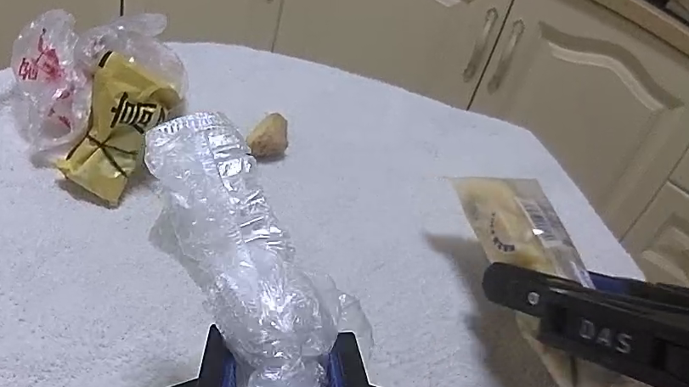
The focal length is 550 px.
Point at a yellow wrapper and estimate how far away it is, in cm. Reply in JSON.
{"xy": [132, 99], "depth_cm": 26.1}
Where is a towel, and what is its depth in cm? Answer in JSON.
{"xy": [10, 325], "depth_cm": 20.2}
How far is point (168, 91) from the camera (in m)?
0.274
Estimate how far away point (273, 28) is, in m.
1.019
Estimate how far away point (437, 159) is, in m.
0.341
